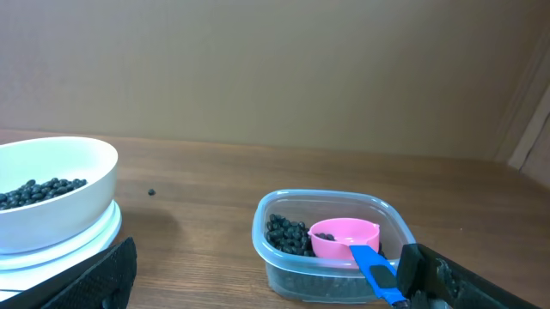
[request] lateral offset of the round white bowl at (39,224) from the gripper fingers? Tell me briefly.
[reply] Around 8.3 inches to the left.
[request] How far to go forward till I'm level with the blue handle? Tell me briefly.
[reply] I'd say 4.2 inches.
[request] On which side, left or right, of the fingers is the pink scoop? Tell me briefly.
[reply] For the pink scoop, it's right.
[request] So how far away from us is the round white bowl in this picture? Tell me briefly.
[reply] About 9.8 inches.
[request] In image space from the wrist cam, does the gripper go up or down toward the blue handle? Tell me briefly.
[reply] Down, in the image.
[request] Lateral offset, tool tip to the blue handle? Tell me briefly.
[reply] Should be 3.2 inches to the right.
